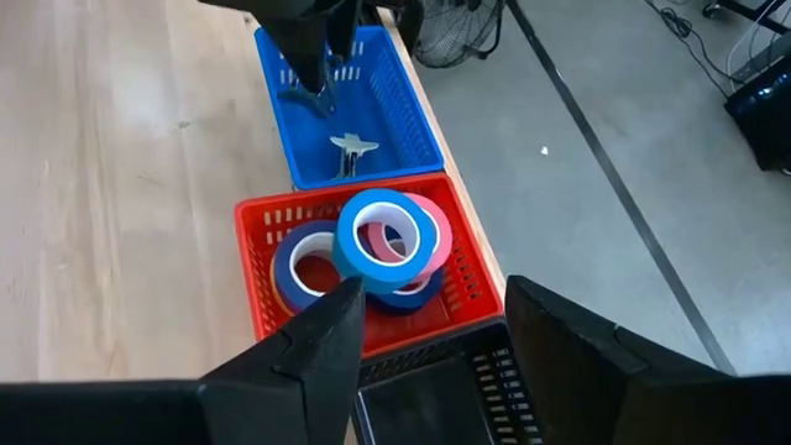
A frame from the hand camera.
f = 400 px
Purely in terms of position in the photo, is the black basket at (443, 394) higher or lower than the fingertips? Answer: Lower.
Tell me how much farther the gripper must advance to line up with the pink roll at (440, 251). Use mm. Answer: About 154mm.
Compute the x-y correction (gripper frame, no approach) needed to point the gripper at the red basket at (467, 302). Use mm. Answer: Right: 36mm, down: 99mm.
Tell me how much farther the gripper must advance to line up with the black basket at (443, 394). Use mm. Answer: About 122mm.
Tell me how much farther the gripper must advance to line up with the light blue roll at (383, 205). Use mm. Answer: About 144mm.
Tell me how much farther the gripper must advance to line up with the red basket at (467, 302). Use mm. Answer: About 153mm.
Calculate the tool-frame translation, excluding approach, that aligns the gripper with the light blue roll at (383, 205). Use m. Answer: Left: 0.023m, down: 0.023m.
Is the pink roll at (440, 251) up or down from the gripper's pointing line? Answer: Down.
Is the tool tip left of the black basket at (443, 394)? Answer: Yep.
